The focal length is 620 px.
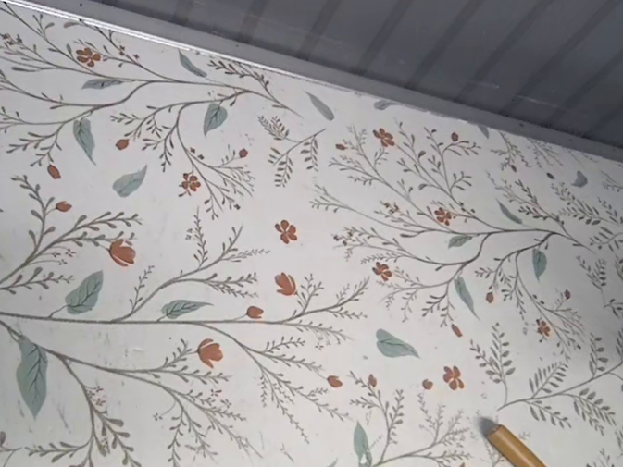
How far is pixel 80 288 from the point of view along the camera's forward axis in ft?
1.059

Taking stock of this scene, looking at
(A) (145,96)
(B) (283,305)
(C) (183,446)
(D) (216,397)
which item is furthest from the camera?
(A) (145,96)

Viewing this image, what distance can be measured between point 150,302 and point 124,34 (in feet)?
0.667

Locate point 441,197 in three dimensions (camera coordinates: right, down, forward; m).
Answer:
(0.097, -0.024, 0.522)

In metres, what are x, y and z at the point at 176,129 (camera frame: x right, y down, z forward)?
(-0.094, -0.064, 0.421)

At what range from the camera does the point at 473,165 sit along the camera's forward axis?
0.566 meters

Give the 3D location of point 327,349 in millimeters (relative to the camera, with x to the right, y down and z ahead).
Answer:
(7, 68, 385)

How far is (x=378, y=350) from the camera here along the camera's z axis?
0.405 meters

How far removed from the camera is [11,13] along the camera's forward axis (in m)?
0.403

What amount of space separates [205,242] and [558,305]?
0.292 meters

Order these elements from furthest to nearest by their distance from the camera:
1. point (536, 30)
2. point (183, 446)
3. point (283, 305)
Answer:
point (536, 30), point (283, 305), point (183, 446)

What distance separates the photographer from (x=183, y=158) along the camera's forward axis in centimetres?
40.9

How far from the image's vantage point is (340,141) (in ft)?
1.628

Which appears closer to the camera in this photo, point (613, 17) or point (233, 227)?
point (233, 227)

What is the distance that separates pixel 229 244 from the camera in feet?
1.283

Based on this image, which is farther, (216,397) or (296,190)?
(296,190)

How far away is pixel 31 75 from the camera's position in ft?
1.261

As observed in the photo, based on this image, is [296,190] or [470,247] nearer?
[296,190]

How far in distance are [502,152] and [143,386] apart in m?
0.406

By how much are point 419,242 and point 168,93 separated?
208 mm

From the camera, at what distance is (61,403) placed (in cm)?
28.4

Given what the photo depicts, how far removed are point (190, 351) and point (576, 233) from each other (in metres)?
0.386

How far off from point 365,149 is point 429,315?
13.6 centimetres
